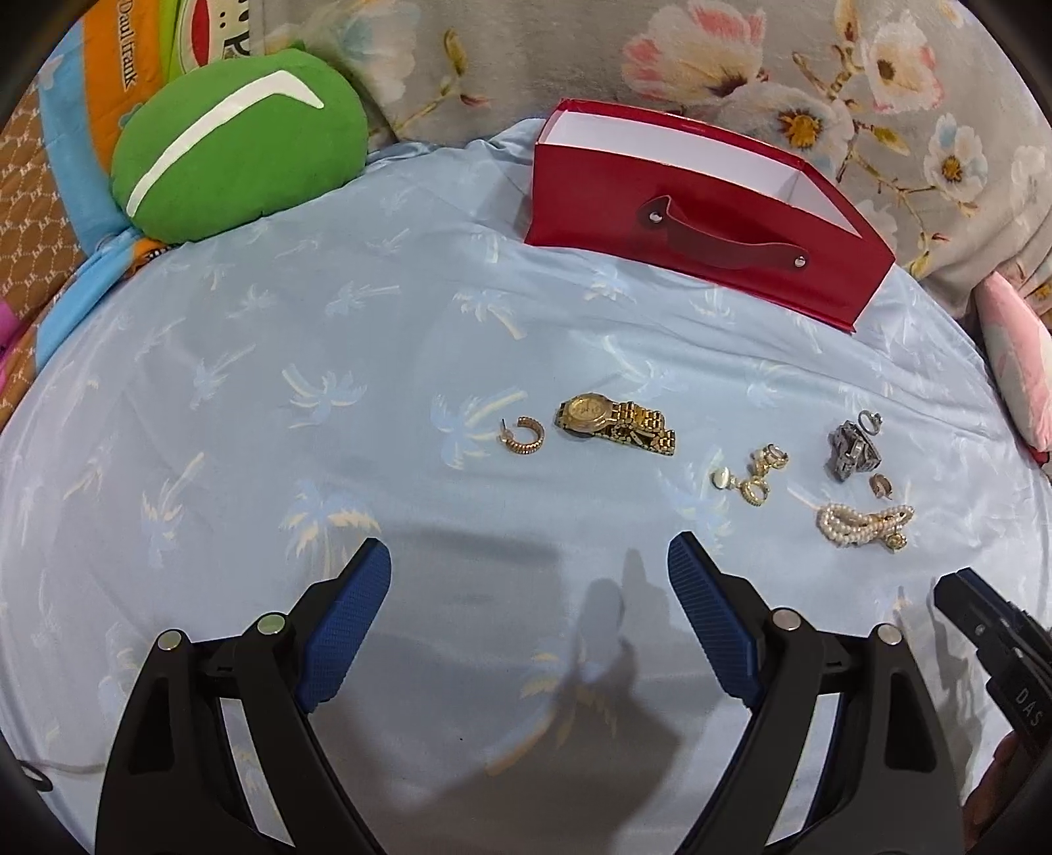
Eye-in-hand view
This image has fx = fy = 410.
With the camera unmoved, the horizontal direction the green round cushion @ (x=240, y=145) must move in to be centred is right.
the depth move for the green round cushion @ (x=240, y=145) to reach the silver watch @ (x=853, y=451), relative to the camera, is closer
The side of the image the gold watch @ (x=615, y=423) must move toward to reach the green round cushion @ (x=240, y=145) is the left.
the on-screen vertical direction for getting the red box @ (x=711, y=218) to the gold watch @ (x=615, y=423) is down
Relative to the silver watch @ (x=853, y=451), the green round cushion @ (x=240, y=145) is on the left in the image.
